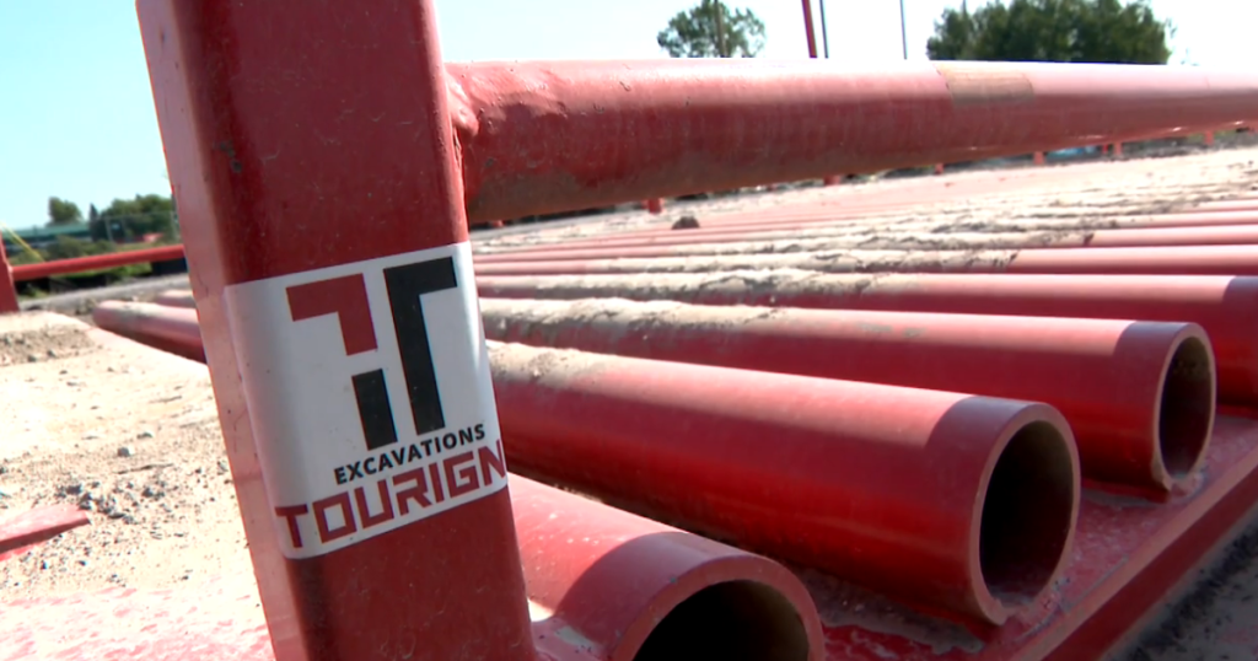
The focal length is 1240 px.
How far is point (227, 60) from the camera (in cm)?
41.4
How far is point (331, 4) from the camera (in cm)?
42.6
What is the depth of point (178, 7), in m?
0.41
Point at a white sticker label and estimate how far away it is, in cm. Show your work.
Pixel: (367, 395)
Edges: (360, 541), (372, 261)
Span in the image = √((372 − 360)² + (541 − 261)²) = 280 px
Actual span ≈ 9.9 cm
Distance from the camera = focal length × actual span ÷ span in the image = 1240 × 9.9 ÷ 280 = 43.8 cm
